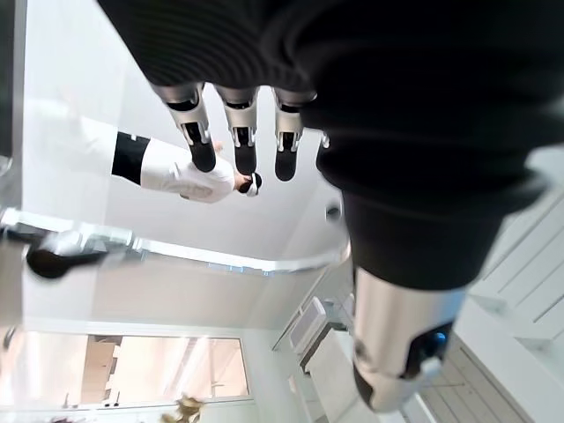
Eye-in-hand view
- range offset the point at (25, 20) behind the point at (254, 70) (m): 0.15
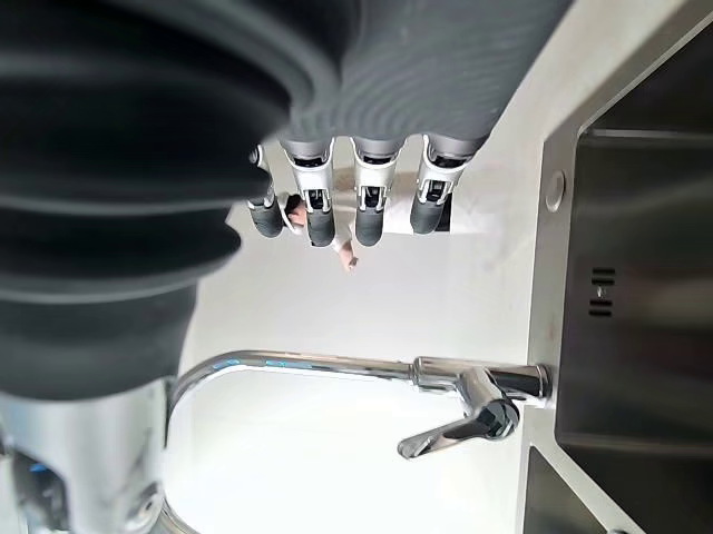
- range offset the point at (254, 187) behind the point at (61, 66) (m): 0.02
